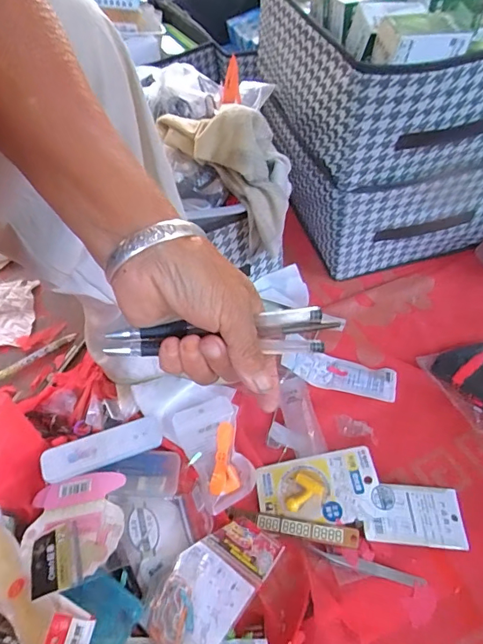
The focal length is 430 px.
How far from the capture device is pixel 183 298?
0.750 ft

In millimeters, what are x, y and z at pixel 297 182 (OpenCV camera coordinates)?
(99, -249, 758)

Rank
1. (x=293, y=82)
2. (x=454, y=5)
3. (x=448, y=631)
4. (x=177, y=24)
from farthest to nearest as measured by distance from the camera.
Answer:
(x=177, y=24)
(x=293, y=82)
(x=454, y=5)
(x=448, y=631)

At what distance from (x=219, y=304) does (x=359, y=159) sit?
0.41 metres

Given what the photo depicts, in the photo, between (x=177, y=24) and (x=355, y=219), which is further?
(x=177, y=24)

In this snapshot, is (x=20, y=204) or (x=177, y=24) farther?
(x=177, y=24)

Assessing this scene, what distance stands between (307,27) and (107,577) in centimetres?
68.2

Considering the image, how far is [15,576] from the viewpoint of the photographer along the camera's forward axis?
1.453ft

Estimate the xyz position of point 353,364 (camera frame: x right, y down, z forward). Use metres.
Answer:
(0.160, 0.060, 0.611)

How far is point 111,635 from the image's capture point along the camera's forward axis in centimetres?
41.8

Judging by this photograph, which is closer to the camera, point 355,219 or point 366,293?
point 355,219

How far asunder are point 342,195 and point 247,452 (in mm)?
373

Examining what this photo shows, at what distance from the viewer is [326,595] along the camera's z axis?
1.442ft

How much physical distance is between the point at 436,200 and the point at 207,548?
1.832ft

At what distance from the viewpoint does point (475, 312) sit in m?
0.66

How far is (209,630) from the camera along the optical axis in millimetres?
398

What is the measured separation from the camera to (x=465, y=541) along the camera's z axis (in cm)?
46.3

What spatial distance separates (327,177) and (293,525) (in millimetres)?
456

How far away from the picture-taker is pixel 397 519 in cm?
47.2

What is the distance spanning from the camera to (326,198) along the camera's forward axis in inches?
25.11

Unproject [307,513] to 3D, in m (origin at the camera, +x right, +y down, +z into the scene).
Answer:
(0.075, 0.216, 0.481)

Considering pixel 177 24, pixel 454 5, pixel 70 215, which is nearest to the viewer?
pixel 70 215

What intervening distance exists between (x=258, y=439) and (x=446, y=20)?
0.53 metres
